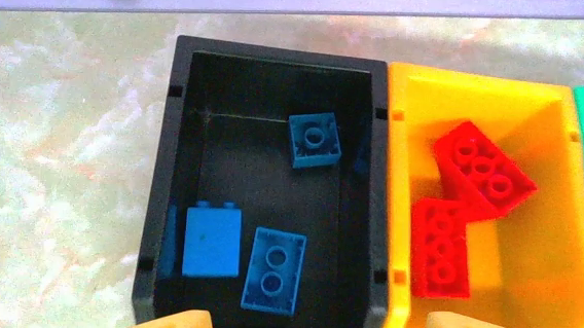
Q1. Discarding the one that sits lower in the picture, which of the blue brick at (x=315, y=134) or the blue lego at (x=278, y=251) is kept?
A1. the blue brick

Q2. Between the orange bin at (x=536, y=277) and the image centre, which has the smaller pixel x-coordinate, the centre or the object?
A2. the centre

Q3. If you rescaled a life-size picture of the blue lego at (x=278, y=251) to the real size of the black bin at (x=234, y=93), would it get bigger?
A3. yes

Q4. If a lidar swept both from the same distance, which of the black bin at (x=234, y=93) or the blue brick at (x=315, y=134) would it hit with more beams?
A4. the black bin

